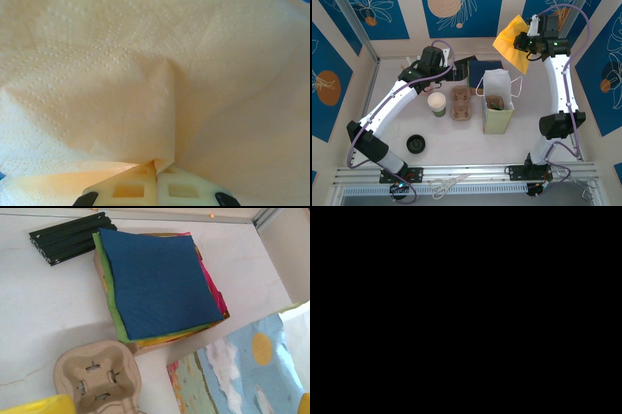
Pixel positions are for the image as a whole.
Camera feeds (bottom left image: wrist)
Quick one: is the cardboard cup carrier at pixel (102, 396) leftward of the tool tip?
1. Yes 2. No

1

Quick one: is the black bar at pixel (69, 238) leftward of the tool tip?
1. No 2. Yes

2

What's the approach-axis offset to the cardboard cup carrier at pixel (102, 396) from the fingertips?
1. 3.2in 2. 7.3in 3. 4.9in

2

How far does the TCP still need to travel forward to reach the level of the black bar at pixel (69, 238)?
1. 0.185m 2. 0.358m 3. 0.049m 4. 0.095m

2

